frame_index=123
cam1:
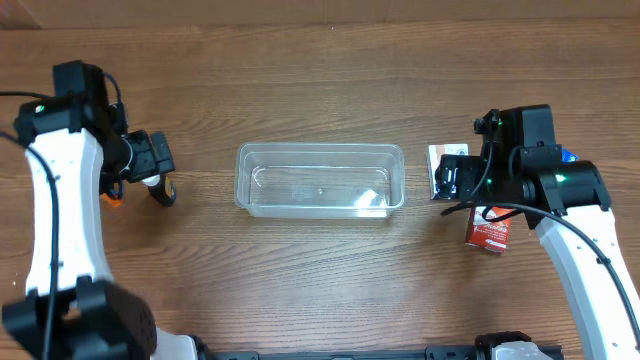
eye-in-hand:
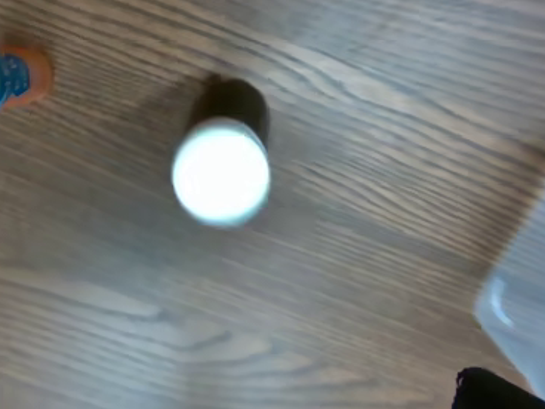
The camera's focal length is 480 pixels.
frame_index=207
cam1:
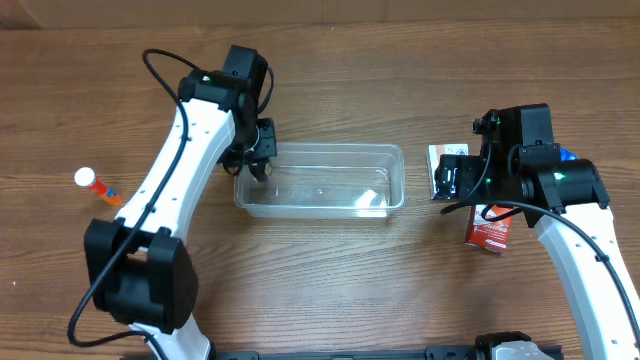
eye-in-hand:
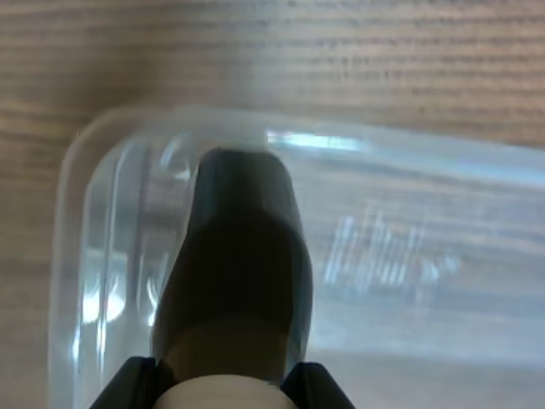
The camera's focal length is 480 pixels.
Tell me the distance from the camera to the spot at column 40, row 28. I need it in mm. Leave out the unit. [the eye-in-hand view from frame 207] 180
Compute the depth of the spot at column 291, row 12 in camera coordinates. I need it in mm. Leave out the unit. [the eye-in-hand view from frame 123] 235
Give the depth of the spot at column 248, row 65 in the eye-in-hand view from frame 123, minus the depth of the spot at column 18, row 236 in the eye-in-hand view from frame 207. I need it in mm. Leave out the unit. 35
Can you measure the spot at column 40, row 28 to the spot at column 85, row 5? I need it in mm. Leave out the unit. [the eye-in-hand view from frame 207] 20
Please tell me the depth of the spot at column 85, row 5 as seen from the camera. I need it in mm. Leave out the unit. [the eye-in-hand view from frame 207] 180
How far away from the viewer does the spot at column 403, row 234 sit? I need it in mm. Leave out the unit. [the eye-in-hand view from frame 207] 232
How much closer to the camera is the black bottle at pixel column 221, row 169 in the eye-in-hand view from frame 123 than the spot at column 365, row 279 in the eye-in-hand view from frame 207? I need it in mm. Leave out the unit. 96
